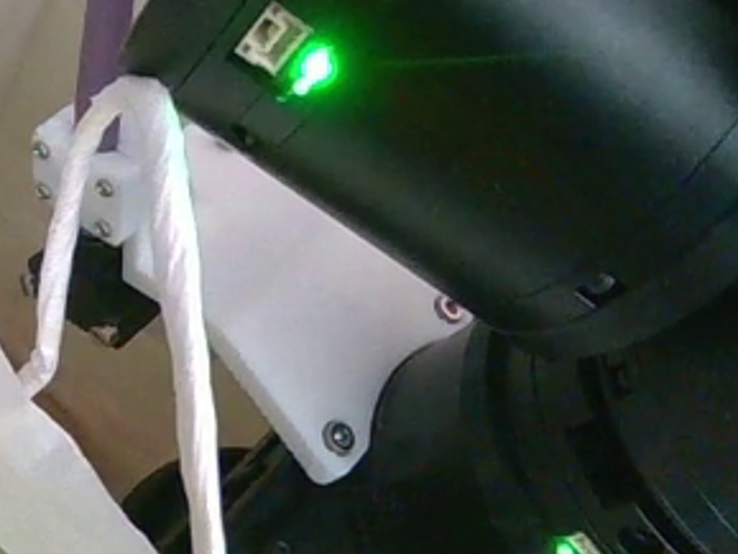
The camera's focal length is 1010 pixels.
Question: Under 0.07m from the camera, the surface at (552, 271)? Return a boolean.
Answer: false

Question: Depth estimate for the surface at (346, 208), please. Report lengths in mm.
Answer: 104mm

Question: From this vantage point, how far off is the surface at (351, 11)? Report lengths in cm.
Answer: 8.7cm

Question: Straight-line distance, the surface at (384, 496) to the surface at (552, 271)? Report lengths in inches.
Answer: 3.1in

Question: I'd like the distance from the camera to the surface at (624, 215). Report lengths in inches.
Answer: 3.8in

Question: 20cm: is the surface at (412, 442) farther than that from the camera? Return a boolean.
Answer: false

